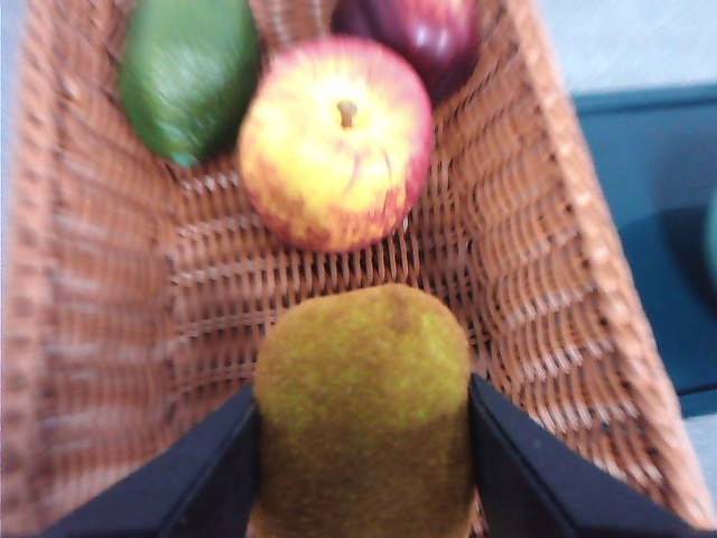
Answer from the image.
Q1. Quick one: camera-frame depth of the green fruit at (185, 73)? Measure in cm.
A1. 18.9 cm.

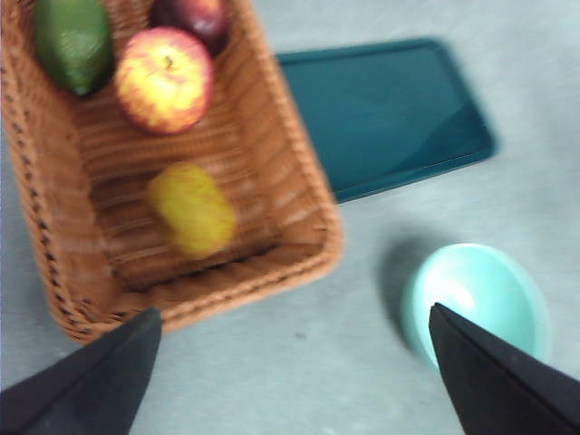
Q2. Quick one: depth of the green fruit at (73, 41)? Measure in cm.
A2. 28.9 cm.

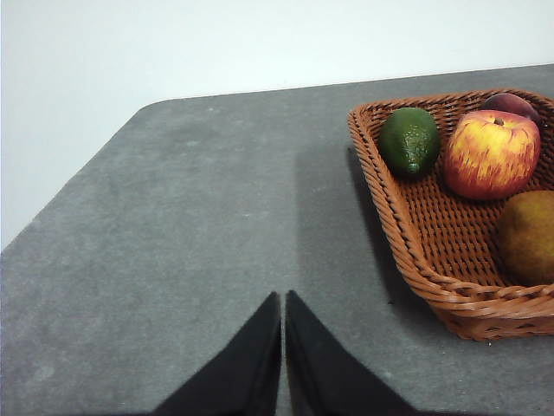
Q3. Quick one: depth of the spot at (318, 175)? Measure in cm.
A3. 42.3 cm.

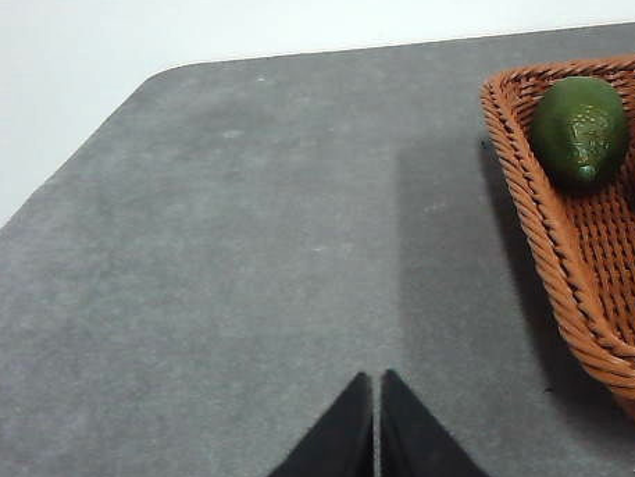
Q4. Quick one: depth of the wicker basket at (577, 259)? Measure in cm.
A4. 24.2 cm.

